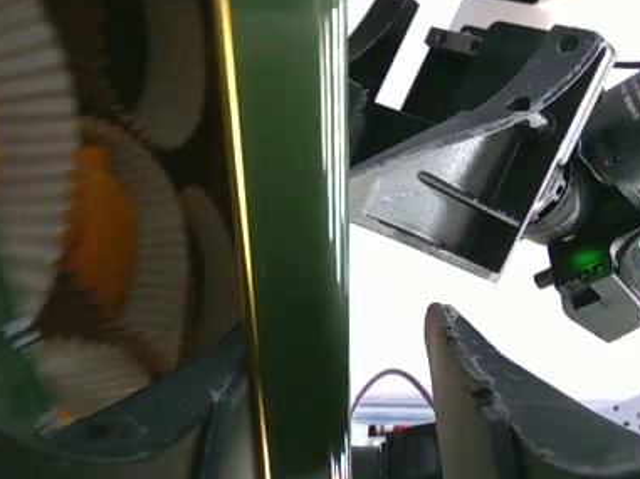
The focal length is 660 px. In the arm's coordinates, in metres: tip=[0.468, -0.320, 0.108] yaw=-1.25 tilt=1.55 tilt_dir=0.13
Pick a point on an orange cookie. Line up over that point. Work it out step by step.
Orange cookie: pixel (98, 224)
Going straight down, the gripper lands at: (73, 320)
Offset right in the image ≈ 0.008 m
Offset up in the image ≈ 0.031 m
Image right, in the arm's axes = (cos(yaw), sin(yaw)) = (cos(-1.25), sin(-1.25)) = (0.315, -0.949)
Image up, in the arm's axes = (-sin(yaw), cos(yaw)) = (0.949, 0.315)
Move = offset right × image right + offset up × image up = 0.008 × (0.315, -0.949) + 0.031 × (0.949, 0.315) = (0.032, 0.002) m
Goal = tip + move = (0.468, -0.320) + (0.032, 0.002) = (0.500, -0.318) m
Distance to move = √(0.032² + 0.002²) = 0.032 m
Lined up to begin with (within 0.02 m)? 0.032 ≥ 0.02, so no
